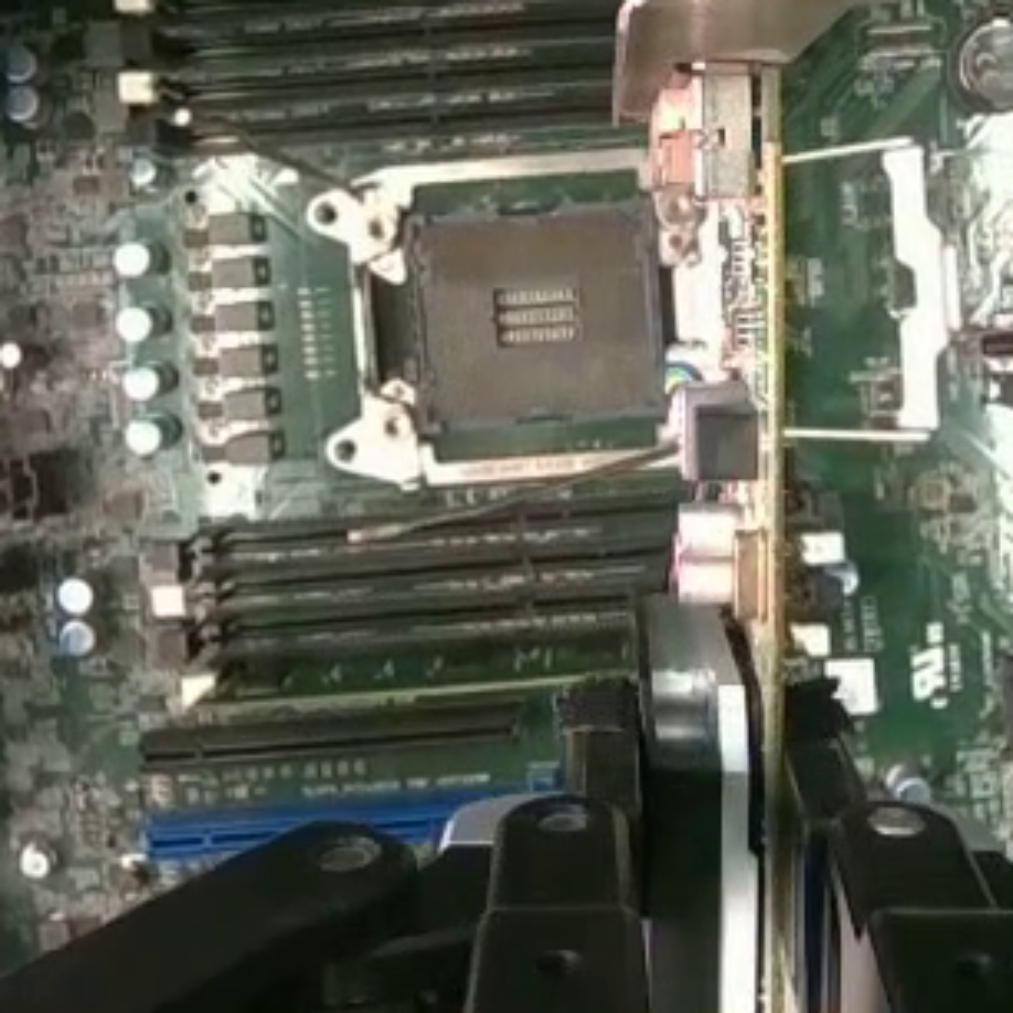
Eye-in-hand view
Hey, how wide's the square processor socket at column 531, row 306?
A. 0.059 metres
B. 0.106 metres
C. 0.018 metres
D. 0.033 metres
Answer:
A
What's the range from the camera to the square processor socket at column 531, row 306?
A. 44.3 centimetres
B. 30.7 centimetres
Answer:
B
